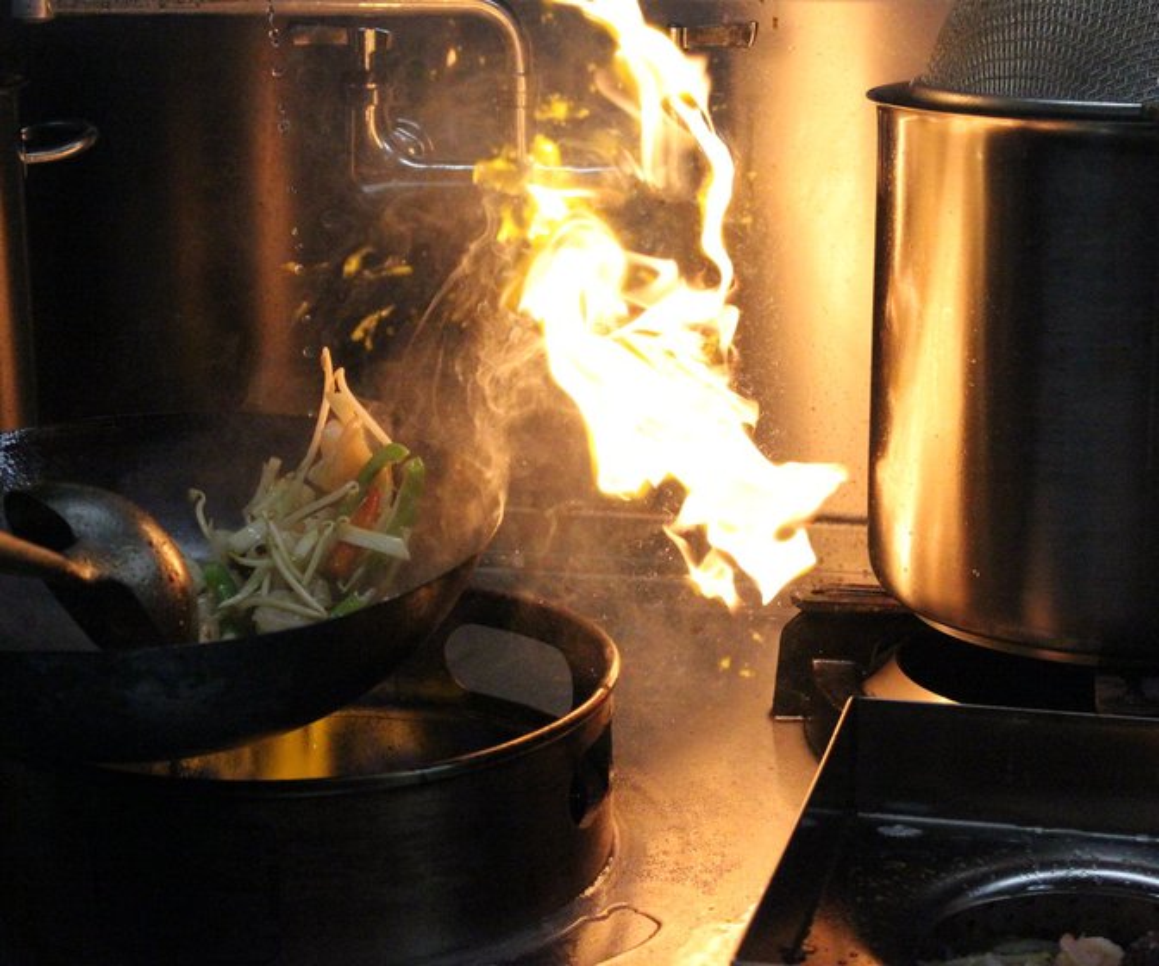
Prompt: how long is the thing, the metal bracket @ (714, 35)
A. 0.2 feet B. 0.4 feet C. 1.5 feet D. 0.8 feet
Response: A

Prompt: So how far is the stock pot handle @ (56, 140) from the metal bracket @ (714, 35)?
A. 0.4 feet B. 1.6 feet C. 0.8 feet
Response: B

